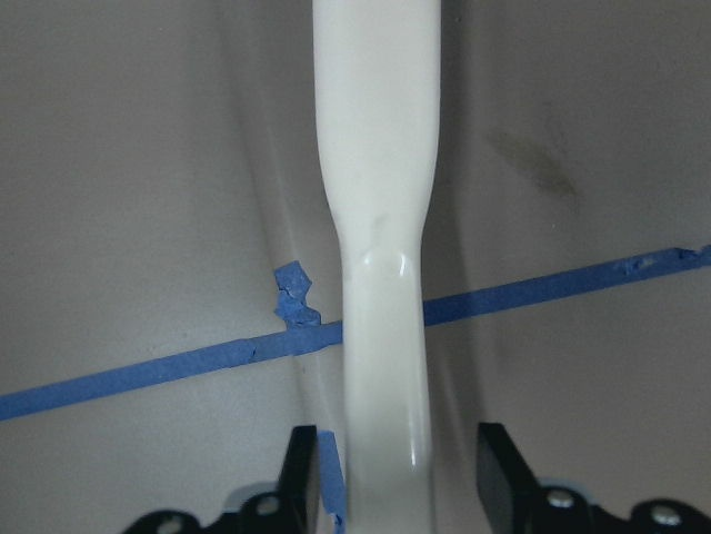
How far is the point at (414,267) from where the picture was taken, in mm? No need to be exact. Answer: 134 millimetres
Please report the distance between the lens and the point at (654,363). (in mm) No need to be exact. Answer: 203 millimetres
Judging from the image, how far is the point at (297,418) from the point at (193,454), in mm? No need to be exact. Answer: 44 millimetres
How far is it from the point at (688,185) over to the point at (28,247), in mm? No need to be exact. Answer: 261 millimetres
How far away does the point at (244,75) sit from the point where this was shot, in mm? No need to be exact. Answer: 203 millimetres
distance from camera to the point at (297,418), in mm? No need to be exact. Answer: 205 millimetres
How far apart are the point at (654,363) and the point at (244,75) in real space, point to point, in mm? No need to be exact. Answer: 197 millimetres
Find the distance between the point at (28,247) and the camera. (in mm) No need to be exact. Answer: 205 millimetres
